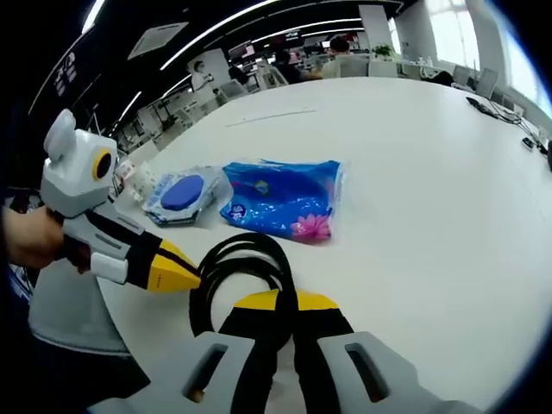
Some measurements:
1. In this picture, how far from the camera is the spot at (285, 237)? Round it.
0.17 m.
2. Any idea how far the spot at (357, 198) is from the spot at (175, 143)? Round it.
0.82 m.
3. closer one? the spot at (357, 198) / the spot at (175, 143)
The spot at (357, 198).
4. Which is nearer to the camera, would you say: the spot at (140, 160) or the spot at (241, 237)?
The spot at (241, 237).
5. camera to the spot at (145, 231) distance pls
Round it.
0.14 m.
